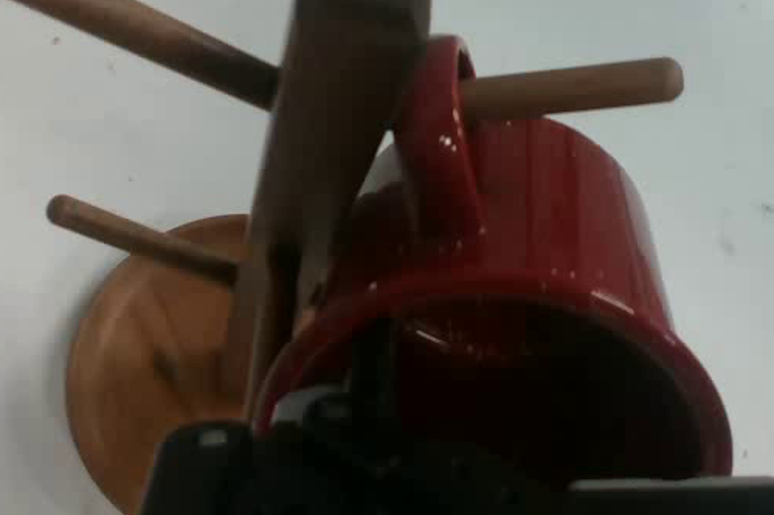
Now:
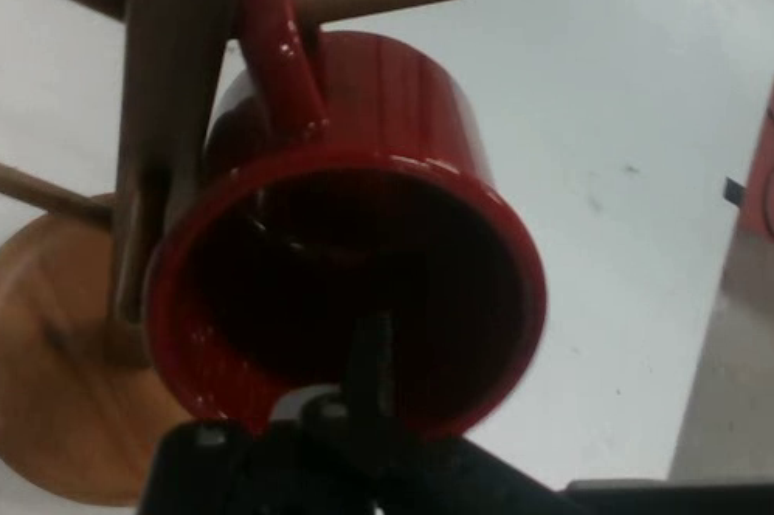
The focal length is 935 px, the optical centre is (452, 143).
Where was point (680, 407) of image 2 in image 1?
out of view
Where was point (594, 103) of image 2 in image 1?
[731, 133]
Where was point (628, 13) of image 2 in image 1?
[772, 33]
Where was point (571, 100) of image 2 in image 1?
[706, 128]
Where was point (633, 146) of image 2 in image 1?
[772, 183]
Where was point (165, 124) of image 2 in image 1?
[303, 209]
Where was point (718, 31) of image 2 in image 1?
out of view
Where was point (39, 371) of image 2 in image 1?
[146, 402]
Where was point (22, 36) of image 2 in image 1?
hidden
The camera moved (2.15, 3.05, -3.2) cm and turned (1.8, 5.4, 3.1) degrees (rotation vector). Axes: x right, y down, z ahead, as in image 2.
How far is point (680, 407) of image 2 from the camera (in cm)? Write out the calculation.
In image 1: out of view, so can't triangulate
Depth ≈ 52.8 cm
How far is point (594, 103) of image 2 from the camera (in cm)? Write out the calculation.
In image 1: (731, 133)
Lens distortion: small
Without the rotation = (731, 133) rotated by (-1.8, -5.4, -3.1) degrees = (637, 150)
Disparity in y = 150 − 103 = 47 px
Pixels from centre = 150 − 143 = 7 px
Depth = (focal length × move down − pixels from centre × move ahead) / disparity = (935 × 3.05 − 7 × (-3.2)) / 47 = (2851.75 − (-22.4)) / 47 = 2874.15 / 47 = 61.2 cm
